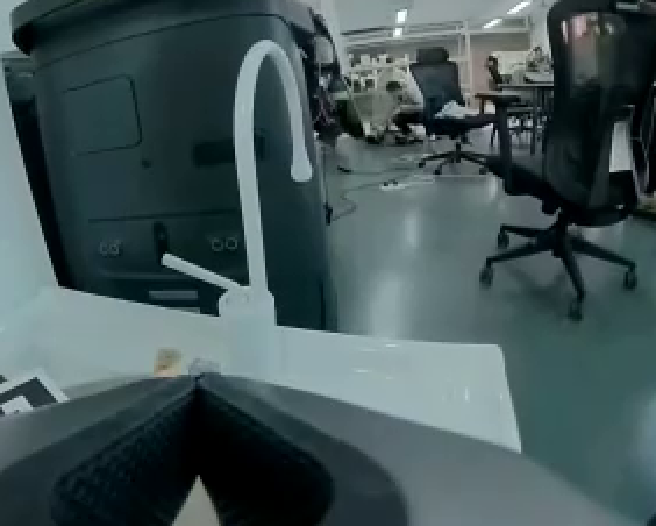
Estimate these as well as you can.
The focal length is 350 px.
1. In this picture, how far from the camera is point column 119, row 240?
about 55.6 cm
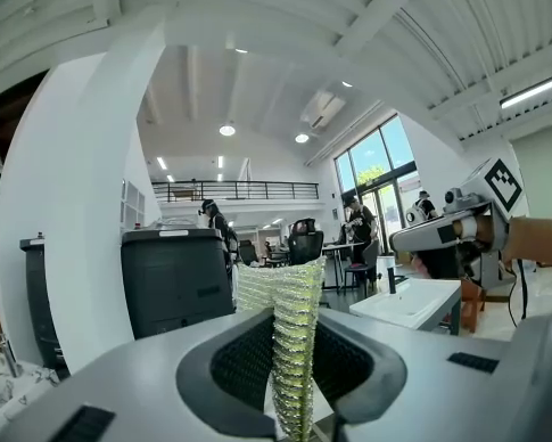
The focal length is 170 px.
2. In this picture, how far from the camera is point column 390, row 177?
about 437.5 cm
